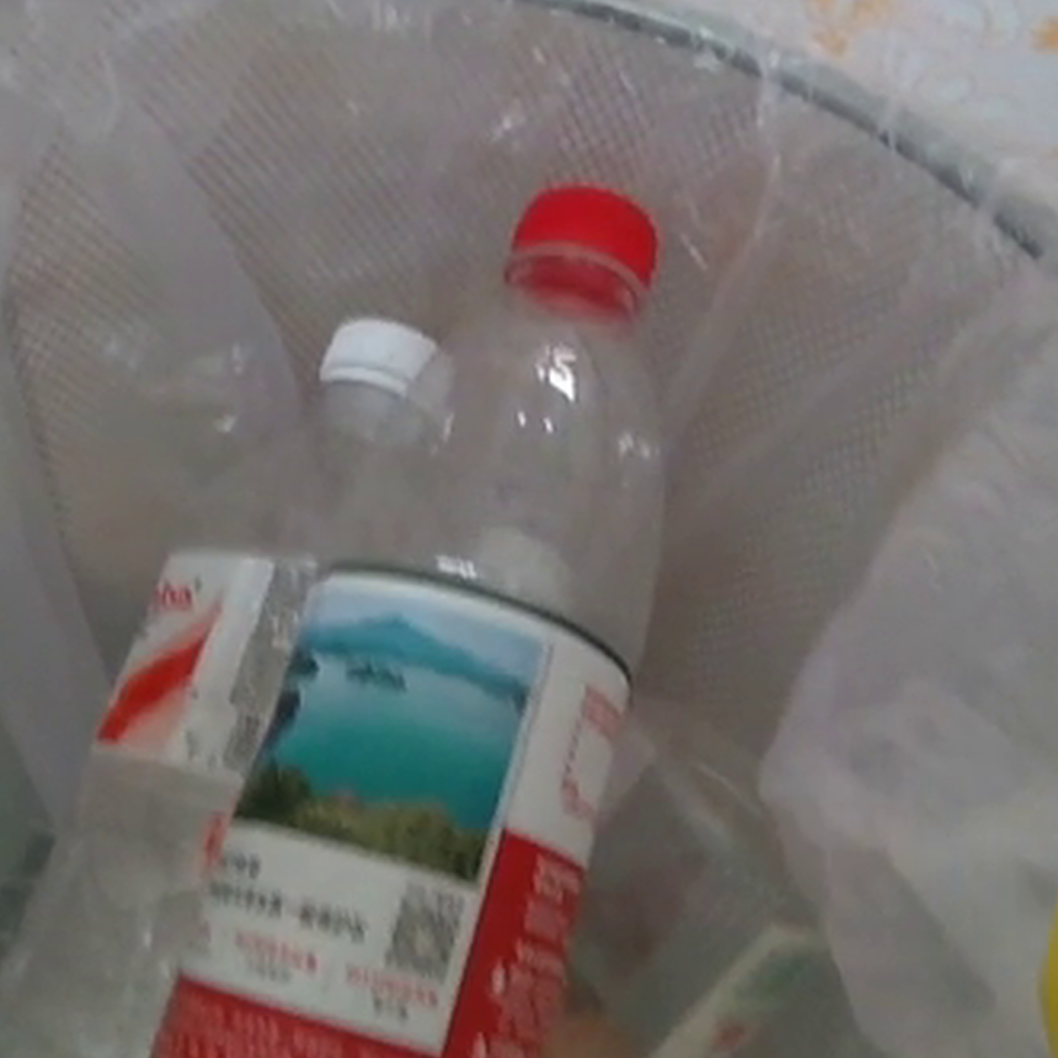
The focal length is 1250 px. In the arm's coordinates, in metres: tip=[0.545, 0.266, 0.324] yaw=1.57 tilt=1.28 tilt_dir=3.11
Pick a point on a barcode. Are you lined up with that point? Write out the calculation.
Barcode: at (433, 915)
Where the gripper would land if lowered straight down: (478, 1047)
Gap right in the picture ≈ -0.002 m
Gap up in the picture ≈ 0.048 m
Picture right, in the arm's axes = (cos(yaw), sin(yaw)) = (cos(1.57), sin(1.57)) = (0.001, 1.000)
Picture up, in the arm's axes = (-sin(yaw), cos(yaw)) = (-1.000, 0.001)
Move = gap right × picture right + gap up × picture up = -0.002 × (0.001, 1.000) + 0.048 × (-1.000, 0.001) = (-0.048, -0.002) m
Target = tip + move = (0.545, 0.266) + (-0.048, -0.002) = (0.497, 0.264) m
Length of the move = √((-0.048)² + (-0.002)²) = 0.048 m
Lined up (within 0.02 m)? 0.048 ≥ 0.02, so no
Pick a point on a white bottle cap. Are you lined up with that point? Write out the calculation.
White bottle cap: at (381, 356)
Where the gripper would land if lowered straight down: (478, 1047)
Gap right in the picture ≈ -0.018 m
Gap up in the picture ≈ 0.185 m
Picture right, in the arm's axes = (cos(yaw), sin(yaw)) = (cos(1.57), sin(1.57)) = (0.001, 1.000)
Picture up, in the arm's axes = (-sin(yaw), cos(yaw)) = (-1.000, 0.001)
Move = gap right × picture right + gap up × picture up = -0.018 × (0.001, 1.000) + 0.185 × (-1.000, 0.001) = (-0.185, -0.018) m
Target = tip + move = (0.545, 0.266) + (-0.185, -0.018) = (0.360, 0.248) m
Length of the move = √((-0.185)² + (-0.018)²) = 0.186 m
Lined up (within 0.02 m)? 0.186 ≥ 0.02, so no
